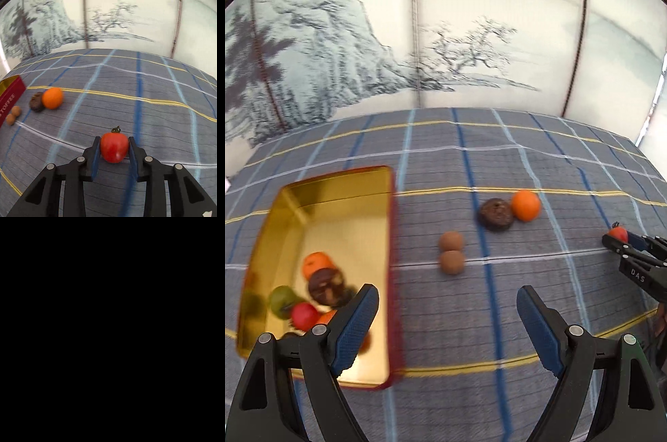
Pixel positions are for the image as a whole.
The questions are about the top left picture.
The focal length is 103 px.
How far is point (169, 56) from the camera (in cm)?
44.4
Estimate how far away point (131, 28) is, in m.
0.388
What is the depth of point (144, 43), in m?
0.434
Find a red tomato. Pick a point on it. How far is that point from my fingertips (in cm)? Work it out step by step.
Where the fingertips would meet: at (114, 141), depth ≈ 12.9 cm
Red tomato: at (114, 147), depth ≈ 9.8 cm
Forward = object depth - fingertip depth = 9.8 - 12.9 = -3.1 cm
Right of the fingertips ≈ -0.1 cm
Down from the fingertips ≈ -0.3 cm
Distance = sqrt(forward^2 + right^2 + down^2) = sqrt((-3.1)^2 + (-0.1)^2 + (-0.3)^2) = 3.1 cm
